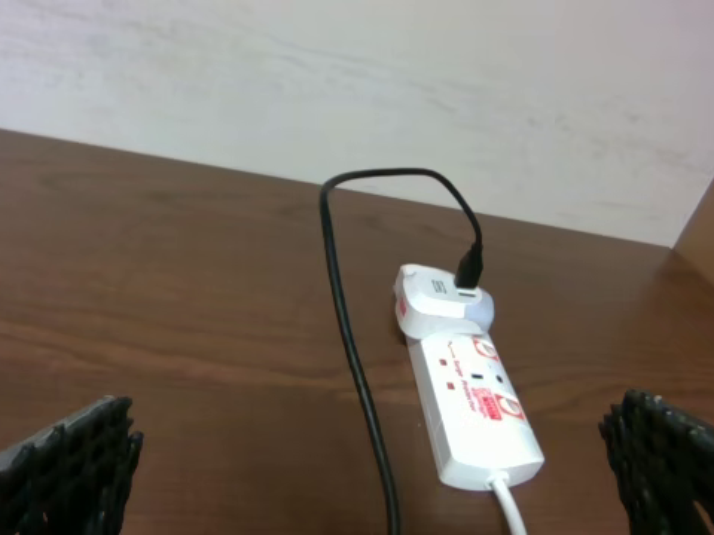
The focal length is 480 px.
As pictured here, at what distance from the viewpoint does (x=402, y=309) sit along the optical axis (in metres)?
0.380

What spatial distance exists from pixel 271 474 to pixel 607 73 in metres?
0.574

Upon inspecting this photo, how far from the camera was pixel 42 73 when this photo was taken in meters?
0.531

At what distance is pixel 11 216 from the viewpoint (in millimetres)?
432

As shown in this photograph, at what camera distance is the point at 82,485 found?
76 millimetres

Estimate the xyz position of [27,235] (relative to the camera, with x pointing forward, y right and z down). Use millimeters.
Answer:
(412, -282, -27)

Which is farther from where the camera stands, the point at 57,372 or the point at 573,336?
the point at 573,336

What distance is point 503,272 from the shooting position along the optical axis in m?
0.522

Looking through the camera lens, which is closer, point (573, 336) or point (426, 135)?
point (573, 336)

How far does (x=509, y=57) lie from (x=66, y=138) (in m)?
0.530

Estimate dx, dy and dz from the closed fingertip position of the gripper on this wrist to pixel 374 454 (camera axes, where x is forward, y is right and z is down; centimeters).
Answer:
(19.5, 1.0, 7.8)

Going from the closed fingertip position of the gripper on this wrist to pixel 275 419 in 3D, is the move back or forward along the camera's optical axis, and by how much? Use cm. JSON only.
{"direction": "forward", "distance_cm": 20.4}

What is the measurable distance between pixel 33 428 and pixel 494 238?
496 millimetres

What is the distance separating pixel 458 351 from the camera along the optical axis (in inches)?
13.90

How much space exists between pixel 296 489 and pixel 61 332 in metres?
0.194

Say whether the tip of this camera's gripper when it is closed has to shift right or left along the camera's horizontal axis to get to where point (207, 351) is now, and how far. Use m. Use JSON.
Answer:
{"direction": "left", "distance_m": 0.104}

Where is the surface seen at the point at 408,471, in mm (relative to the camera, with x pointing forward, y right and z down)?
(284, 30, 120)

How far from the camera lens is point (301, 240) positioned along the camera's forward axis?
0.496 m

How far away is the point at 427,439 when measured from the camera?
0.307 meters

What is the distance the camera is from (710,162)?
24.97 inches

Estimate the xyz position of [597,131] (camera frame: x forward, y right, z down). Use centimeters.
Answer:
(60.4, 30.4, -17.2)

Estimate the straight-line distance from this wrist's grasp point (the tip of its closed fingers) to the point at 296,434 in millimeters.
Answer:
211

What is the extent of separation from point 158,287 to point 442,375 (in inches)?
9.09

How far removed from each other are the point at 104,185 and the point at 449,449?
17.52 inches

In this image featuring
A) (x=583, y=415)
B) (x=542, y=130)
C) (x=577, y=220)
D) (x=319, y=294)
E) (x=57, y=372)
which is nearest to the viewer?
(x=57, y=372)

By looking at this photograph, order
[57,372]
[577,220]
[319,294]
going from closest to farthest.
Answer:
1. [57,372]
2. [319,294]
3. [577,220]
